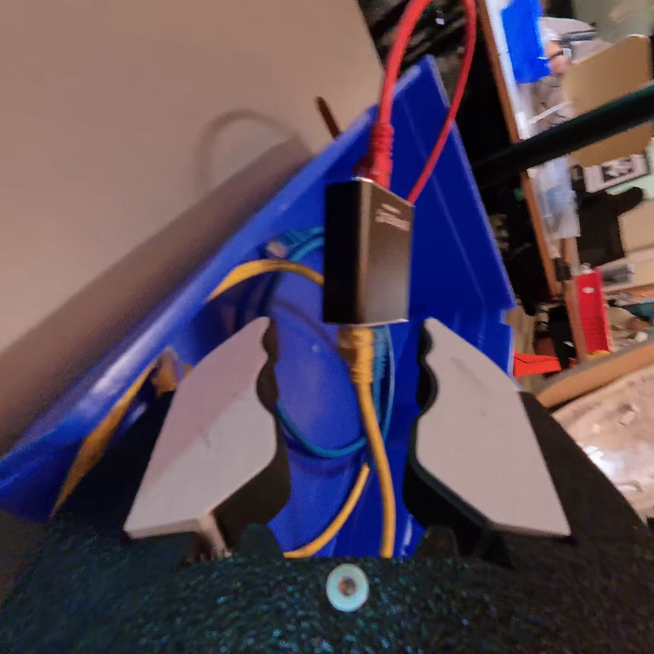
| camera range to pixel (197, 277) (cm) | 9.2 |
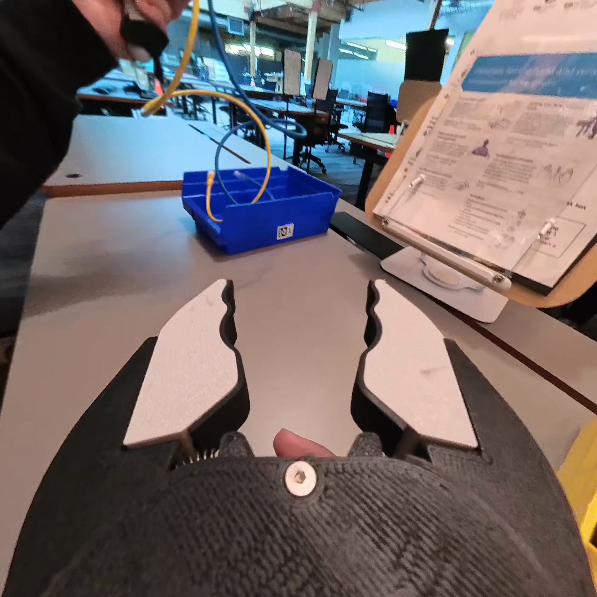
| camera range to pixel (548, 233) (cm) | 32.9 |
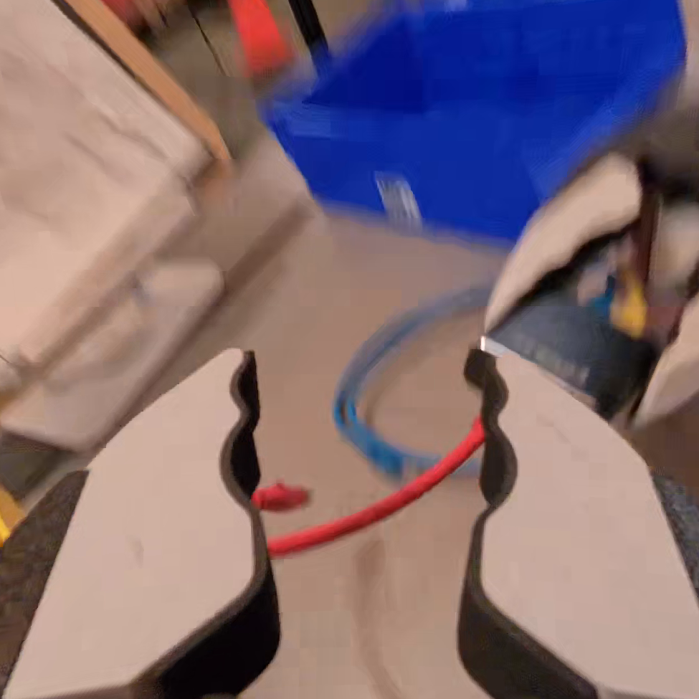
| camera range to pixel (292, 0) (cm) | 240.5 |
